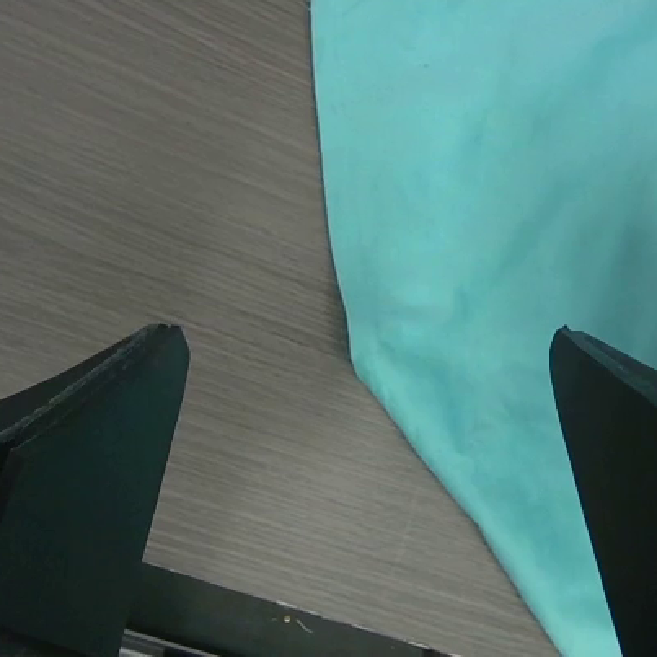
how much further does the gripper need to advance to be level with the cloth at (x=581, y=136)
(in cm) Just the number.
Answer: 22.9
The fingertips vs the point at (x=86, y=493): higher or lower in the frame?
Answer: higher
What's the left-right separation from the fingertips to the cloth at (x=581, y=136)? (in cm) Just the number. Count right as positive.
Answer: 12.7
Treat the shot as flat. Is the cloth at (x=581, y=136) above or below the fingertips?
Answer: above
